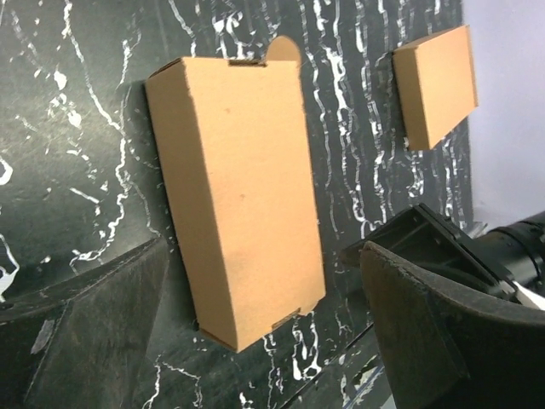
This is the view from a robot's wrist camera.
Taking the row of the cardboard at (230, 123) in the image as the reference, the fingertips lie below it.
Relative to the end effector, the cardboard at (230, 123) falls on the left.
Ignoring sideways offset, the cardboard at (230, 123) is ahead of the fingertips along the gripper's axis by 8 centimeters.
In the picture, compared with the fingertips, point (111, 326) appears lower.
